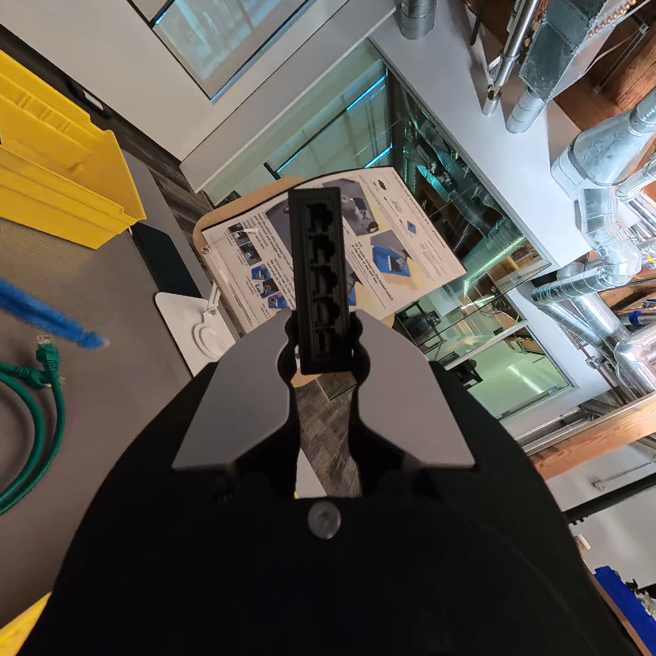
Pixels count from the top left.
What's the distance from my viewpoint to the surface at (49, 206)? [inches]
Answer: 13.8in
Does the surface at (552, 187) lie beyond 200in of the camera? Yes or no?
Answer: no
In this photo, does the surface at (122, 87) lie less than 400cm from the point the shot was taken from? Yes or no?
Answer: yes
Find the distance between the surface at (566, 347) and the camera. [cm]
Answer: 339.0cm
